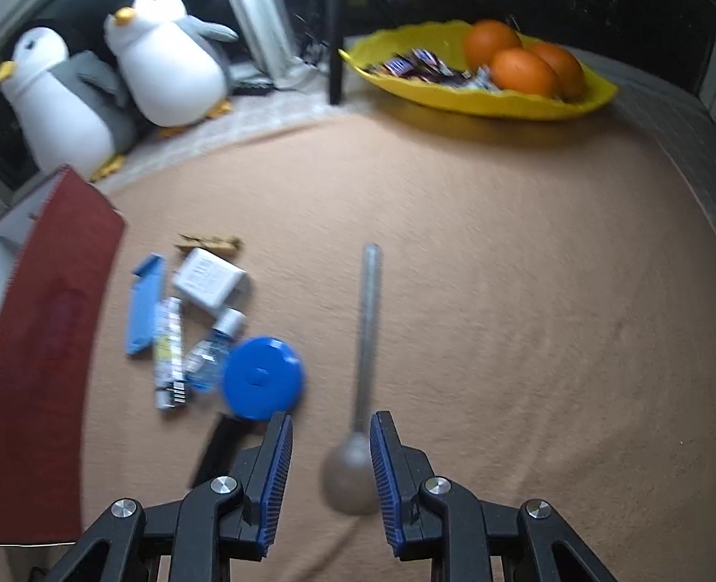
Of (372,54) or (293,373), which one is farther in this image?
(372,54)

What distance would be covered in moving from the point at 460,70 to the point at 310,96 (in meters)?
0.177

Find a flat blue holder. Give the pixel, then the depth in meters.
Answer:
(144, 305), 0.222 meters

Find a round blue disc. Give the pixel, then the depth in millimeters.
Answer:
[262,376], 180 millimeters

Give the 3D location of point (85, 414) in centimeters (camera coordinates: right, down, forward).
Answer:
(-22.0, 9.3, 19.3)

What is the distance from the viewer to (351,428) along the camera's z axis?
0.173m

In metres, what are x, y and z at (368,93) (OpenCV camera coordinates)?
(0.016, -0.223, 0.333)

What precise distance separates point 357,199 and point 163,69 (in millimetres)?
291

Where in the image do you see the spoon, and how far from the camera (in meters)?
(362, 381), 0.185 meters

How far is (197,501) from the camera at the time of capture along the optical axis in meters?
0.060

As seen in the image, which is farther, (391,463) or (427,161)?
(427,161)

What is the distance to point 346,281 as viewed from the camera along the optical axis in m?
0.218

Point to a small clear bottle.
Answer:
(209, 360)

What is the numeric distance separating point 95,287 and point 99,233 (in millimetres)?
54

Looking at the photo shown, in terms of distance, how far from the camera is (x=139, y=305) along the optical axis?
0.225 metres

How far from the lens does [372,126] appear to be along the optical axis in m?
0.298

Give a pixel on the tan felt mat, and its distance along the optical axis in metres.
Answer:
(520, 310), 0.194 metres

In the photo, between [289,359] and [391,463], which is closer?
[391,463]

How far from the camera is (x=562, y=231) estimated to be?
21.9 centimetres

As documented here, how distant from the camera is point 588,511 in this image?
0.424ft

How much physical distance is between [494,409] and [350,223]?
0.157 m

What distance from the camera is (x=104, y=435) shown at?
183mm

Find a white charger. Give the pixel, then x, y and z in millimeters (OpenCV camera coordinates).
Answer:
(209, 278), at (-97, -10, 207)
